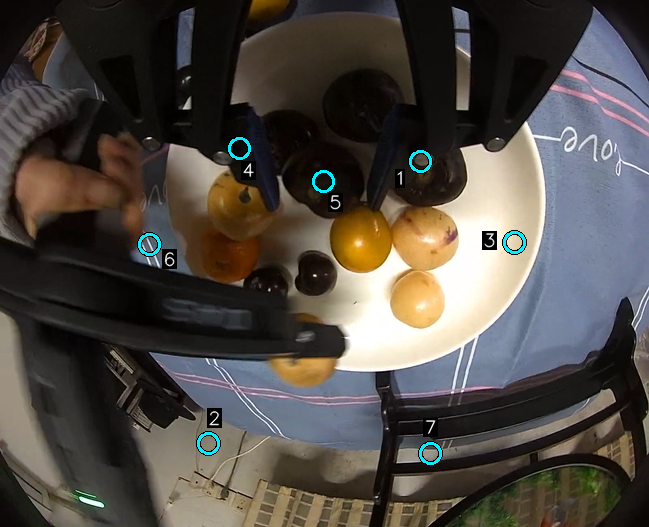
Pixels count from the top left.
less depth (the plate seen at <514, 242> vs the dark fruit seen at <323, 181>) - The dark fruit.
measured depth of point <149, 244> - 22.0cm.
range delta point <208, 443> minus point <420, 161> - 78.2cm.
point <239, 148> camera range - 7.3cm.
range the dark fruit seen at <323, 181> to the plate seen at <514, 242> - 12.4cm.
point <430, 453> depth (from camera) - 65.6cm.
